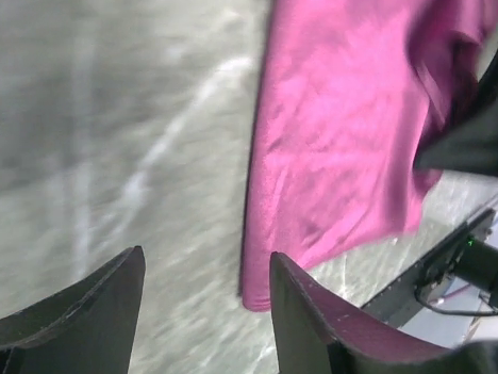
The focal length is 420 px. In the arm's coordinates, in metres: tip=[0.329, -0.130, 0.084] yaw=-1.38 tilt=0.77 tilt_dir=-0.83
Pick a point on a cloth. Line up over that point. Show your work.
Cloth: at (378, 36)
Going straight down, the gripper lands at: (111, 188)
Error right in the image ~ 0.200 m
Error up in the image ~ 0.054 m
Image right, in the arm's axes = (cos(yaw), sin(yaw)) = (cos(-1.38), sin(-1.38)) = (0.190, -0.982)
Image up, in the arm's axes = (-sin(yaw), cos(yaw)) = (0.982, 0.190)
Move = error right * image right + error up * image up = 0.200 * (0.190, -0.982) + 0.054 * (0.982, 0.190) = (0.091, -0.186) m
New position = tip + move = (0.329, -0.130) + (0.091, -0.186) = (0.420, -0.316) m
Length of the move = sqrt(0.091**2 + (-0.186)**2) = 0.207 m
Lined up before moving (within 0.02 m)? 0.207 >= 0.02, so no
